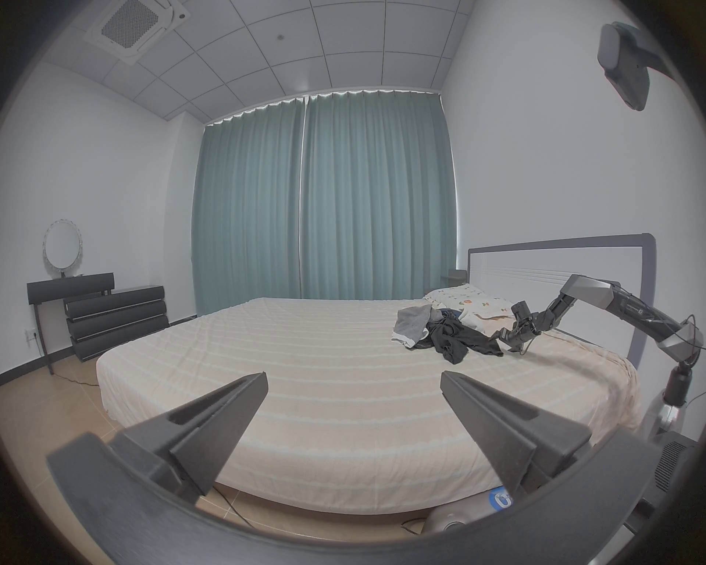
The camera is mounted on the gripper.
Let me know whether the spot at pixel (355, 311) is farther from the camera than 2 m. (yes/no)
No.
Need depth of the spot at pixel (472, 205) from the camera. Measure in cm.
Around 150.2 cm.
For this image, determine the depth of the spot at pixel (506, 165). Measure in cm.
Its depth is about 95.1 cm.
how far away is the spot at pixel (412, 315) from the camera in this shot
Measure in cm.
That's 81.5 cm.
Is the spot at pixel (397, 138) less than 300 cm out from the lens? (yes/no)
Yes.
